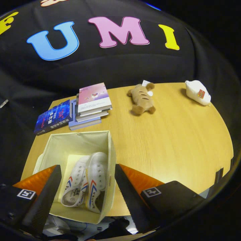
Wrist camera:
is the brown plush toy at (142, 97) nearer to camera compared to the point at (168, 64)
Yep
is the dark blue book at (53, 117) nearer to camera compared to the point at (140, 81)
Yep
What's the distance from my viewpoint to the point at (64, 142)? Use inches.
Approx. 13.2 in
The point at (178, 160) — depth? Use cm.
Approx. 35.1 cm
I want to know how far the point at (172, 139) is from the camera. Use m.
Approx. 0.424 m
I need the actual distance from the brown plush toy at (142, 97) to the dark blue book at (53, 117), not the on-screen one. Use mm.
Approx. 489 mm
